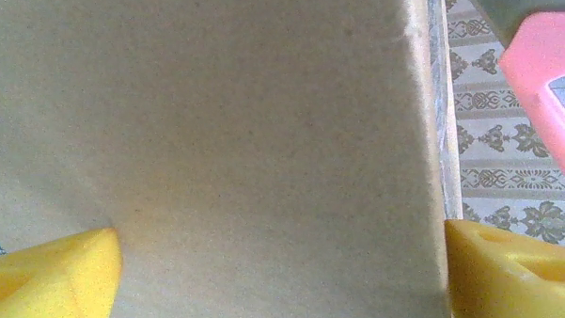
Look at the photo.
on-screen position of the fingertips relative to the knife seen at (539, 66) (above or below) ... below
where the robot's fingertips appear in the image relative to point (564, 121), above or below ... below
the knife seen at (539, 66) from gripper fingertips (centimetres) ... 8.0
